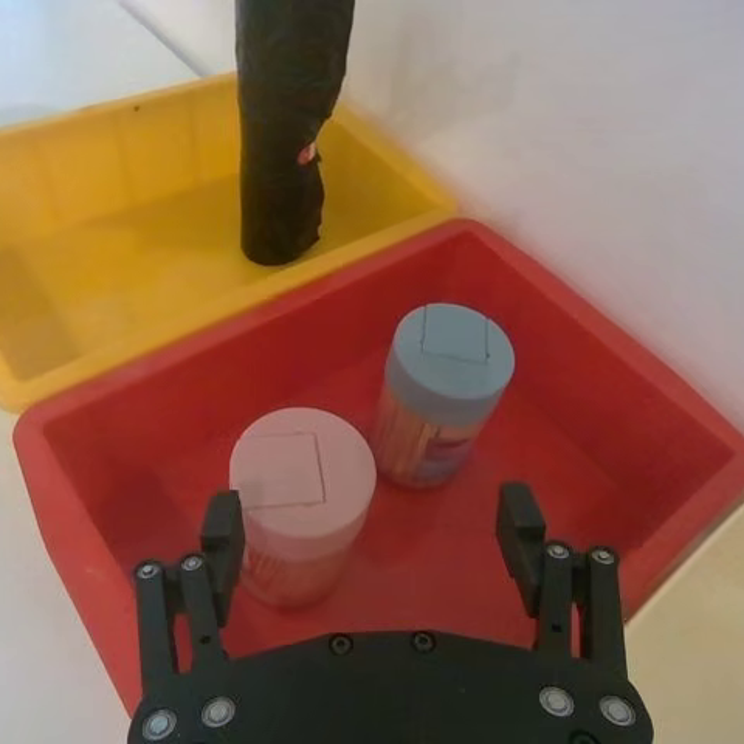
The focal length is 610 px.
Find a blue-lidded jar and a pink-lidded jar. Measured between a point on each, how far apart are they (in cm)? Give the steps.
Blue-lidded jar: pixel (450, 365), depth ≈ 24.1 cm
Pink-lidded jar: pixel (301, 461), depth ≈ 20.7 cm
Offset across the image ≈ 6.5 cm
Depth offset = 24.1 − 20.7 = 3.4 cm
Distance = √(offset across the image² + depth offset²) = √(6.5² + 3.4²) = 7.3 cm
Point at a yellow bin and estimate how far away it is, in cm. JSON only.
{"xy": [70, 241], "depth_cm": 37.3}
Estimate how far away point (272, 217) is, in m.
0.348
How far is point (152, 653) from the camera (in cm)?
12.5
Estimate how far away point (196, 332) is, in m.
0.253
